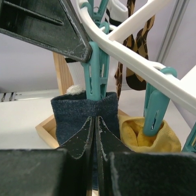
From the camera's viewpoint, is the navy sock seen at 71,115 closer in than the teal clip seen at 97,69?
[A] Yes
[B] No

[B]

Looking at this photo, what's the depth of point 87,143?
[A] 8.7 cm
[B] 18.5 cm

[A]

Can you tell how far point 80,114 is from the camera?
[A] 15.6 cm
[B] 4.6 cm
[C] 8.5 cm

[A]

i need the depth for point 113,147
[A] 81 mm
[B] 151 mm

[A]

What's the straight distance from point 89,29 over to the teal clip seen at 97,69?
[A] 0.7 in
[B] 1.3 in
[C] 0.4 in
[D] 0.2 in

[B]

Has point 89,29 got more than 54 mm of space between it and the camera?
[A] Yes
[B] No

[A]

